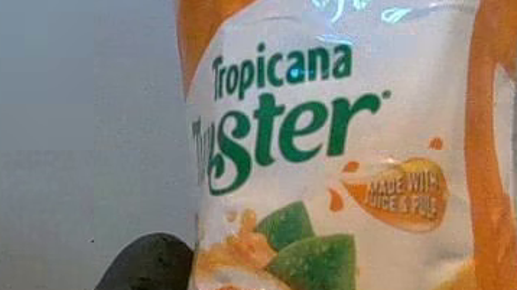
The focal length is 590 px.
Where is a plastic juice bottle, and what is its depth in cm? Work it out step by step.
Position in the image: (360, 235)
Edges: (198, 219), (513, 219)
Size in pixels = 513 - 198 = 315 px
Real size ≈ 3.8 cm
Depth = focal length × real size / size in pixels = 590 × 3.8 / 315 = 7.1 cm
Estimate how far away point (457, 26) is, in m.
0.07
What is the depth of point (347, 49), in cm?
6.8
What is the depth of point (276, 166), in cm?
6.9
